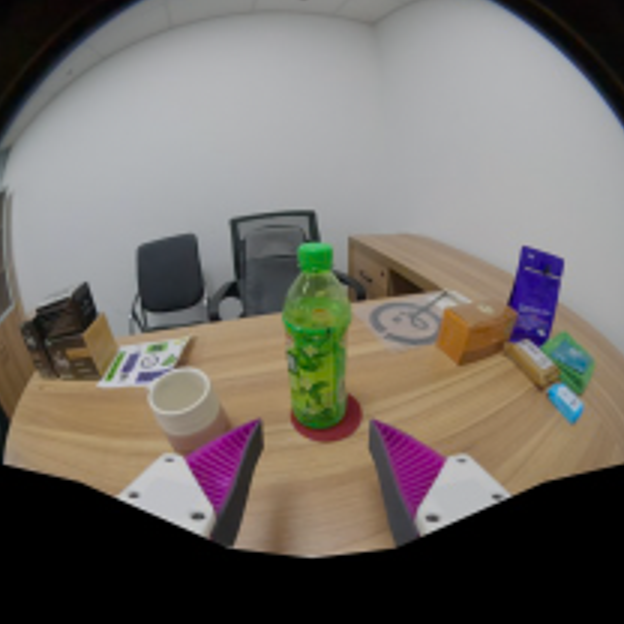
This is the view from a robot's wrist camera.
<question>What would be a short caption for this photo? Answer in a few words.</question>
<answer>Gripper facing a drink on a table</answer>
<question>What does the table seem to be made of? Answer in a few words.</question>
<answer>Wood or wood-effect board</answer>
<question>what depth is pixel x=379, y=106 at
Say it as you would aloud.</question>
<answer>One hundred twenty-nine centimetres</answer>
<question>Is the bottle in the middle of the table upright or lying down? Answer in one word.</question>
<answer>Upright</answer>
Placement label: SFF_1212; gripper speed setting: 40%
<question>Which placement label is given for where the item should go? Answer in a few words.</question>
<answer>SFF_1212</answer>
